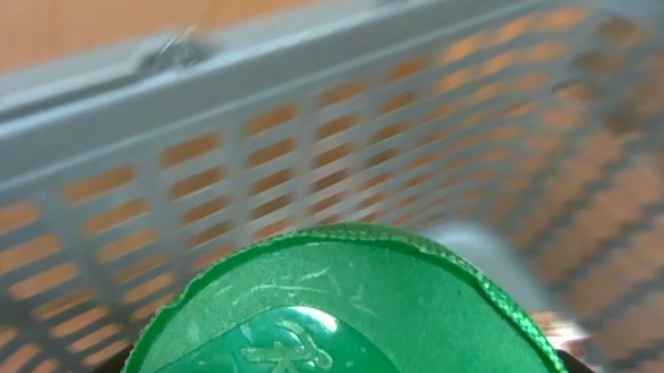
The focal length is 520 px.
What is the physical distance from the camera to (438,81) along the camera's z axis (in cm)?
27.6

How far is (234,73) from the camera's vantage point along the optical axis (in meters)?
0.20

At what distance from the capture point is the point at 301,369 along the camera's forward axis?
2.78 inches

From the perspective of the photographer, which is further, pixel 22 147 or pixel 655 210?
pixel 655 210

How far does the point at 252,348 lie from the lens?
7.1cm

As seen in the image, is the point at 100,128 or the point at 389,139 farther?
the point at 389,139

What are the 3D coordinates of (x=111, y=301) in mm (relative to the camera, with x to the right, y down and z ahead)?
(-111, 58, 262)

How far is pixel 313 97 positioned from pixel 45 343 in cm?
17.7

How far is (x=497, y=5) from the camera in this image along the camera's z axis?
0.25 metres

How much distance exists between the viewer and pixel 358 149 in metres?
0.28

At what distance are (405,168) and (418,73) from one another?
8.1cm

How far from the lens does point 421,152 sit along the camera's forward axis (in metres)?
0.32

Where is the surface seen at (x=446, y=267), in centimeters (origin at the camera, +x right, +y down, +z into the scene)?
(1.6, 1.2, 7.2)

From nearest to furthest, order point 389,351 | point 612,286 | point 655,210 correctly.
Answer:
point 389,351 → point 655,210 → point 612,286

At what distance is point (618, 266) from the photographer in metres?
0.34

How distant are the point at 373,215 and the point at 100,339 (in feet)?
0.59

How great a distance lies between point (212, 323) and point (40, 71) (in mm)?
143

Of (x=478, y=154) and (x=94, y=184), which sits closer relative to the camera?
(x=94, y=184)

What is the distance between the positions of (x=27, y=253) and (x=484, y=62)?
241mm

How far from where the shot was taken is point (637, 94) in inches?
11.46

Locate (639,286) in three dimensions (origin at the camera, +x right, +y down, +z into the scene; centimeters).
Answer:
(20.7, 6.8, 33.5)

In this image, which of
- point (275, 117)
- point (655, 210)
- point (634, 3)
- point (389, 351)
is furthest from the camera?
point (655, 210)

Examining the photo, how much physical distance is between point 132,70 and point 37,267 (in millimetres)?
97
